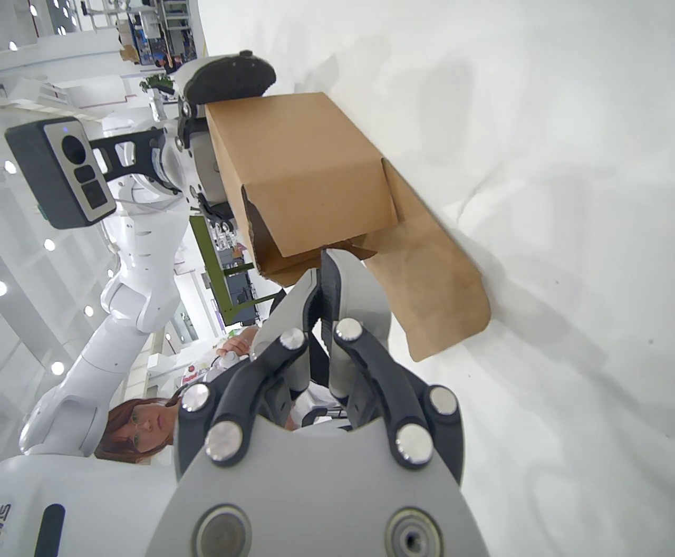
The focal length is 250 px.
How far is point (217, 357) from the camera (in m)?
0.920
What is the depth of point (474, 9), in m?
0.074
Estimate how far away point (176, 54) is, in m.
4.427
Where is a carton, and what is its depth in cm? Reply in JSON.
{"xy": [306, 182], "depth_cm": 12.3}
